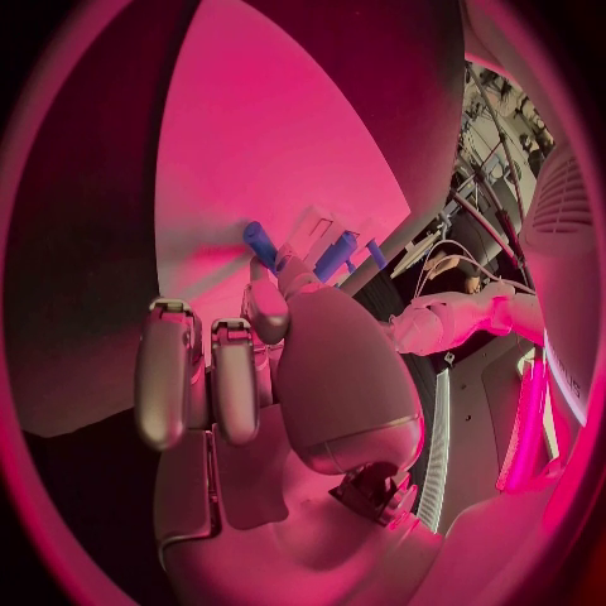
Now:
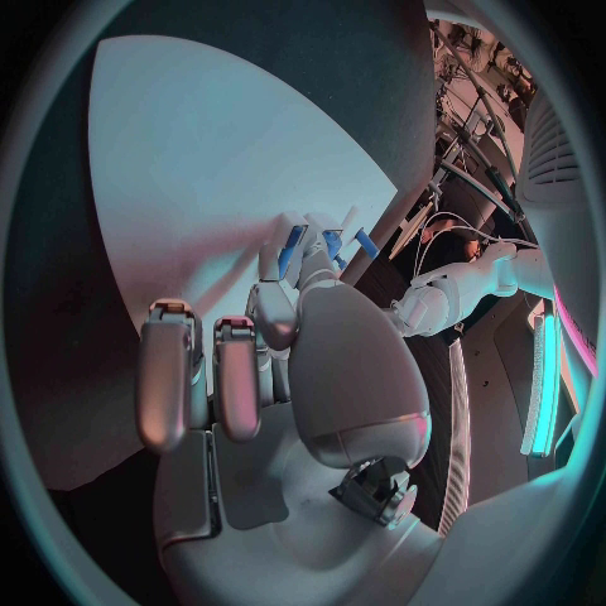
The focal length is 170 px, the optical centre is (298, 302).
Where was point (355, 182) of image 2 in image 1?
[375, 194]
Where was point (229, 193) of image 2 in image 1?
[270, 174]
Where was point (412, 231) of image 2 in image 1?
[416, 255]
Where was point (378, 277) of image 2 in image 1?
[377, 292]
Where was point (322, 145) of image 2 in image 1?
[355, 154]
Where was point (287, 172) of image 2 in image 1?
[322, 170]
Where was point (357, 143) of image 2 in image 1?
[384, 159]
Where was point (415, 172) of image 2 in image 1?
[429, 198]
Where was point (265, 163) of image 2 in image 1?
[306, 157]
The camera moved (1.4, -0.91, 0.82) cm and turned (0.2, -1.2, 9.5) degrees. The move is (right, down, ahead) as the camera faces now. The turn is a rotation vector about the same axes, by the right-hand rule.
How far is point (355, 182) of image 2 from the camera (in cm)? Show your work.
Match in image 1: (375, 194)
Lens distortion: too large to triangulate
Depth ≈ 16.1 cm
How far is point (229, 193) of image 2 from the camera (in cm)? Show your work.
Match in image 1: (270, 174)
Lens distortion: too large to triangulate
Depth ≈ 8.2 cm
